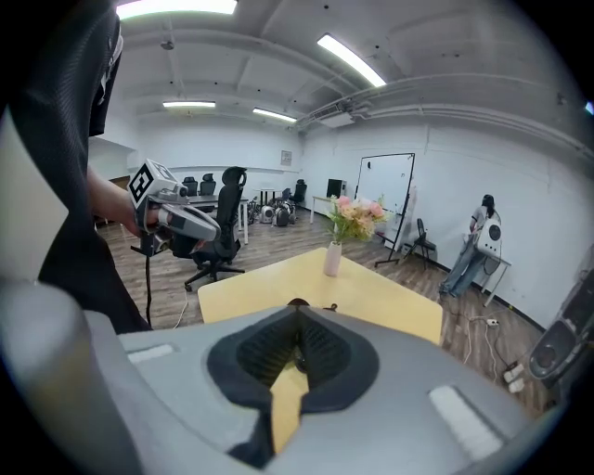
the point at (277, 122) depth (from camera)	4119 millimetres.
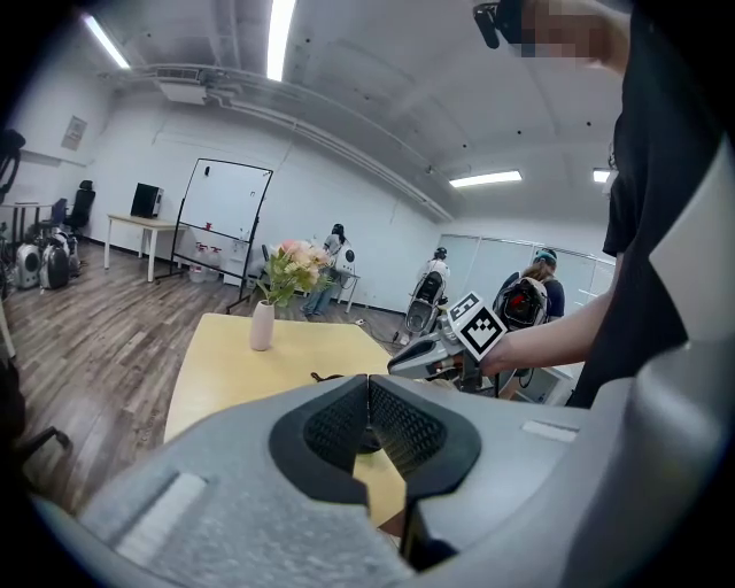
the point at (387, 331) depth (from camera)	3153 millimetres.
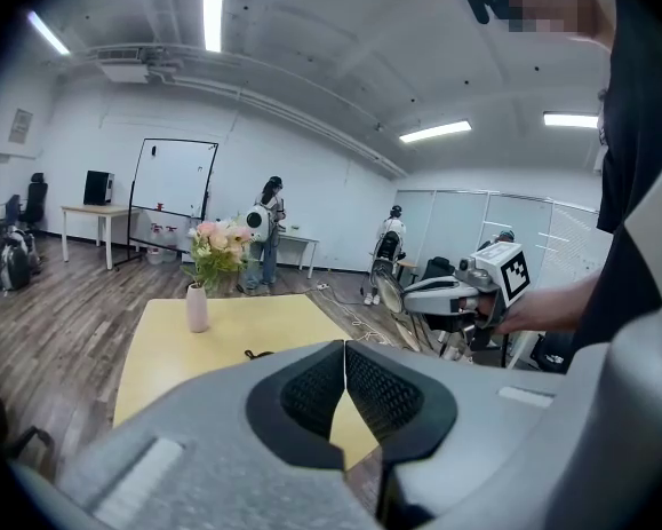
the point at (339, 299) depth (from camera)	2781 millimetres.
